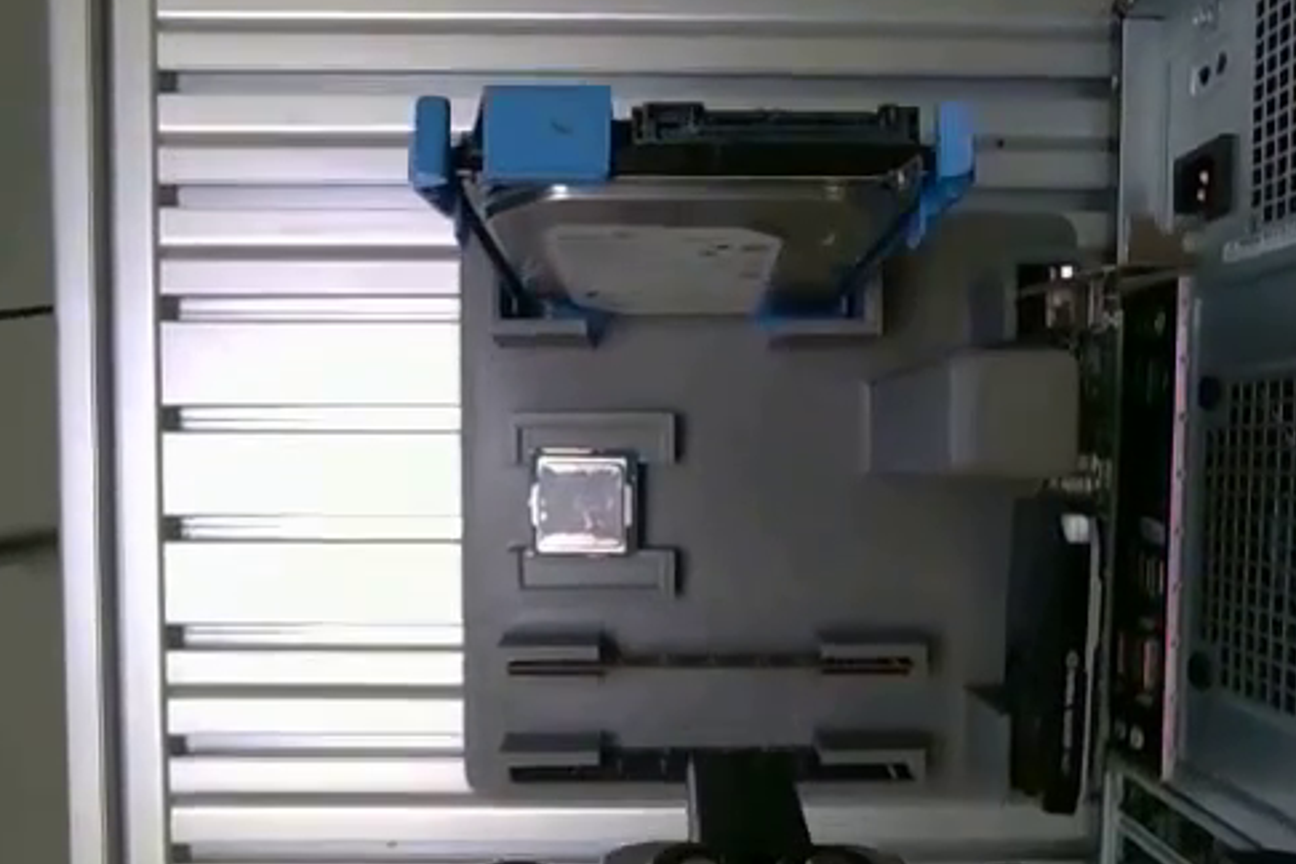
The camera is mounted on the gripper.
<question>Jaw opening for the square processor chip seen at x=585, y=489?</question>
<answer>34 mm</answer>
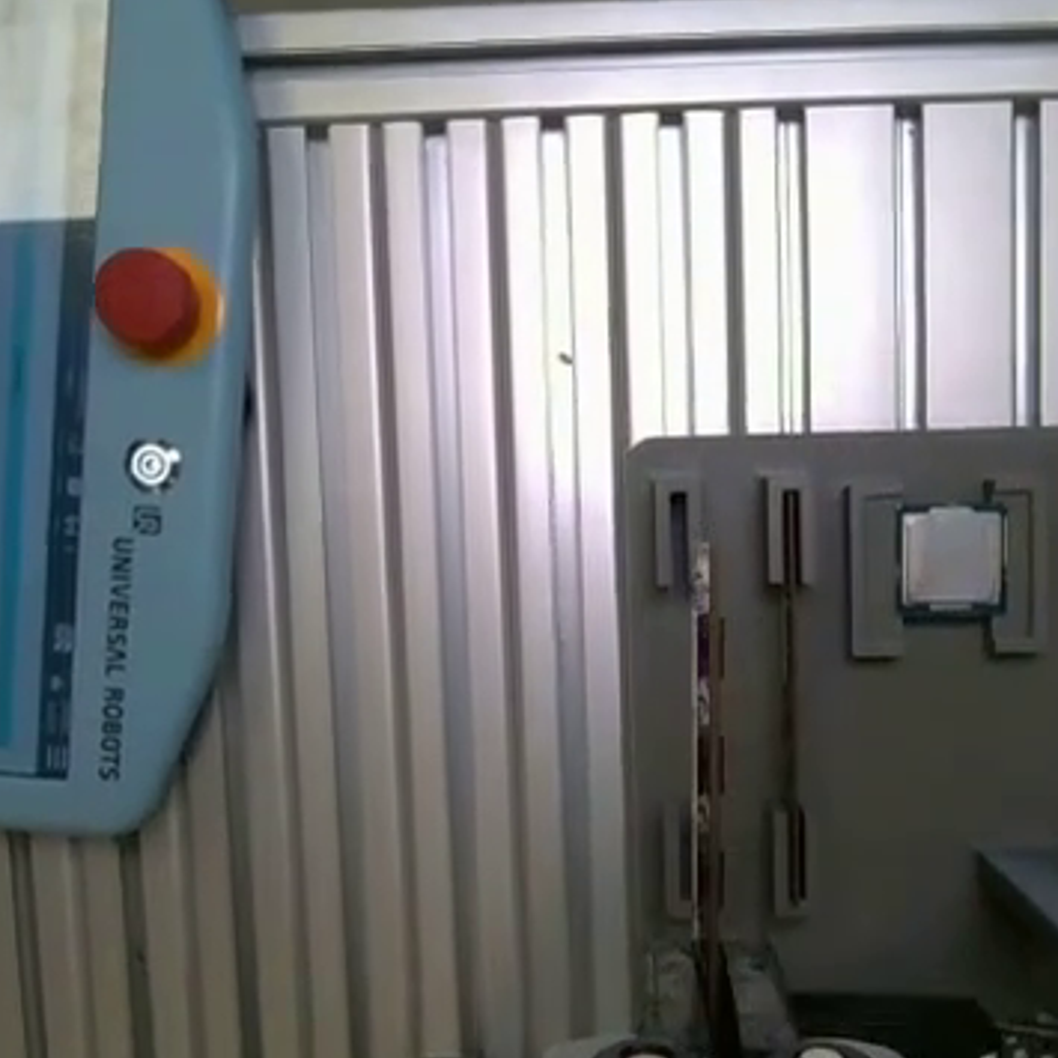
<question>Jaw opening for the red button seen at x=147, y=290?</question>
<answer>30 mm</answer>
